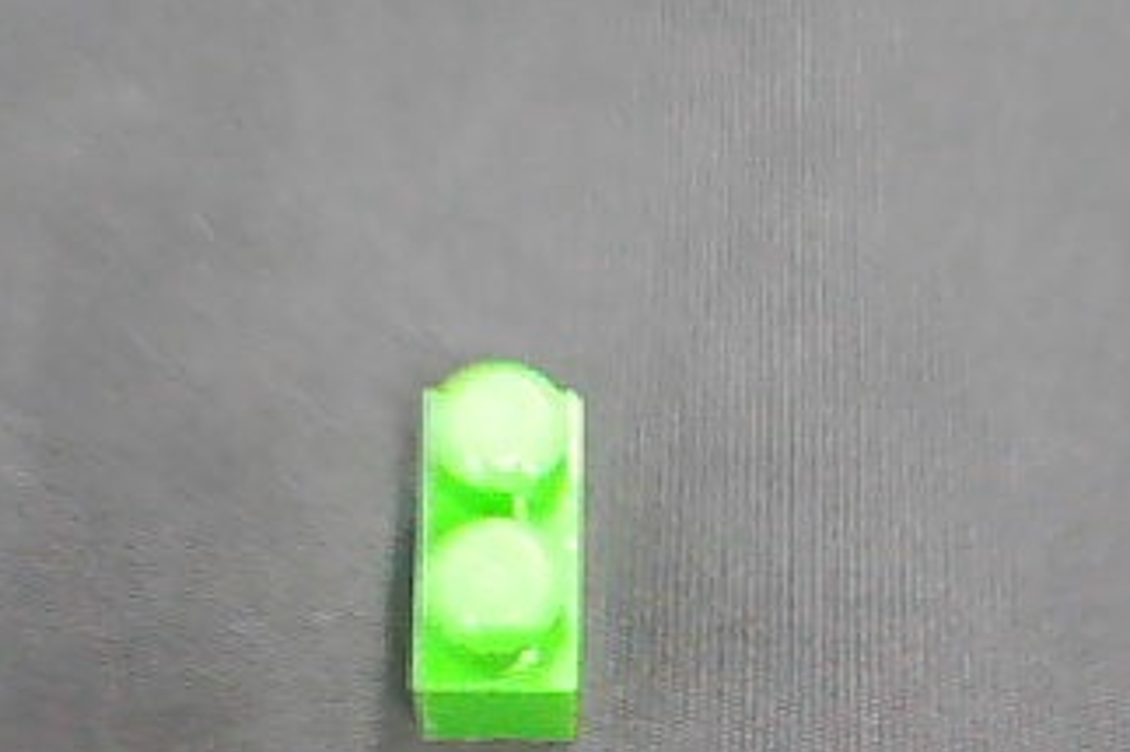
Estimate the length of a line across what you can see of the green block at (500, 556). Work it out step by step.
Actual size ≈ 7.2 cm
Edges: (493, 734), (508, 364)
Size in the image = √((508 - 493)² + (734 - 364)²) = 370 px
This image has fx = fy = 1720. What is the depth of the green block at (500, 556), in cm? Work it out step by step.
Depth = focal length × actual size / size in the image = 1720 × 7.2 / 370 = 33.5 cm
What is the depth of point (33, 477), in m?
0.363
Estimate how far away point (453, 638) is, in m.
0.313
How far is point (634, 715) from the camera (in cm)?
34.5
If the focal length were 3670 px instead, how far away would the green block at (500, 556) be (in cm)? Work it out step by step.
Depth = focal length × actual size / size in the image = 3670 × 7.2 / 370 = 71.4 cm
